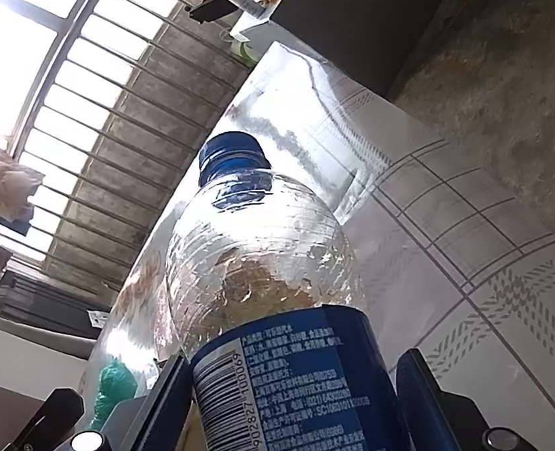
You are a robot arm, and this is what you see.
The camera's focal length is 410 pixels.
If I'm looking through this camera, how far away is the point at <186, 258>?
approximately 12.2cm

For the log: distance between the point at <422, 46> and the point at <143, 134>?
approximately 176.3cm

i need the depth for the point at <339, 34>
approximately 98.5cm

